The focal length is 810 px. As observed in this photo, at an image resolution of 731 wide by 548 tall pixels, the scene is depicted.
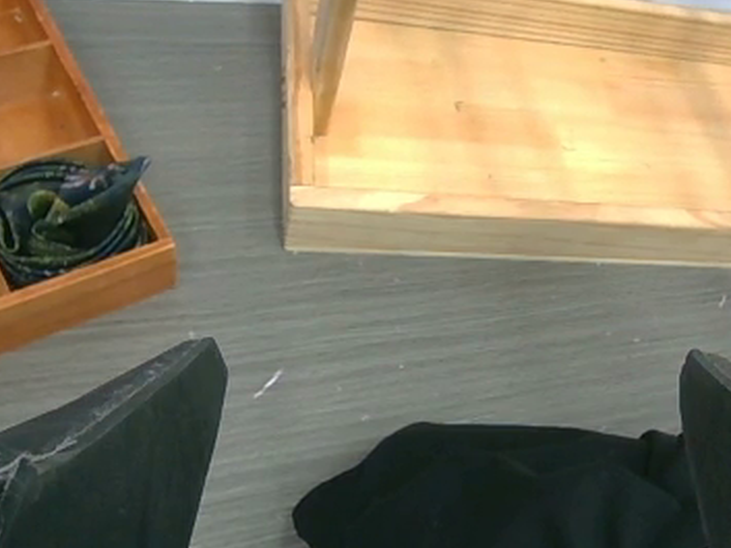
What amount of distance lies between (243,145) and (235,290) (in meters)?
0.12

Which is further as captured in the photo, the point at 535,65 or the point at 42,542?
the point at 535,65

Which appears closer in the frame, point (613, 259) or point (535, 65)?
point (613, 259)

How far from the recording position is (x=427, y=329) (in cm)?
53.4

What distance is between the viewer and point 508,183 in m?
0.60

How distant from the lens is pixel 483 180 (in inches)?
23.64

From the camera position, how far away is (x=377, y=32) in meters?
0.66

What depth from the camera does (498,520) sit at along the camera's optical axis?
0.29 meters

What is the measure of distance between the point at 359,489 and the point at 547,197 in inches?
11.96

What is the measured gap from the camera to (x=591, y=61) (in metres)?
0.69

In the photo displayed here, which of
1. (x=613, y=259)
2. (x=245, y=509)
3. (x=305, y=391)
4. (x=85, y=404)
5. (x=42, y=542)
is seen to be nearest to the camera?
(x=42, y=542)

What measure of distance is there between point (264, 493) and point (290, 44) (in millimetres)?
305

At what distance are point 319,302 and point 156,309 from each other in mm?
99

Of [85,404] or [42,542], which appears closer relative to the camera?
[42,542]

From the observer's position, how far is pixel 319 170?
0.58m

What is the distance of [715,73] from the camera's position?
0.72 meters

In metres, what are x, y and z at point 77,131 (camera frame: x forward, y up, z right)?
(0.555, 0.094, -0.187)

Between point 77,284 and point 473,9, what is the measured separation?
0.39m

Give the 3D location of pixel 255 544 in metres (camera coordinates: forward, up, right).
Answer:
(0.448, -0.146, -0.058)

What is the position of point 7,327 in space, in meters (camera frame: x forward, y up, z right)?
(0.462, -0.029, -0.192)

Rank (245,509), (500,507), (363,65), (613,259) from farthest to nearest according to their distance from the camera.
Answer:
(363,65), (613,259), (245,509), (500,507)

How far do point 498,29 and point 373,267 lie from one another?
0.853 ft

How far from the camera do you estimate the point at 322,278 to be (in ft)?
1.77
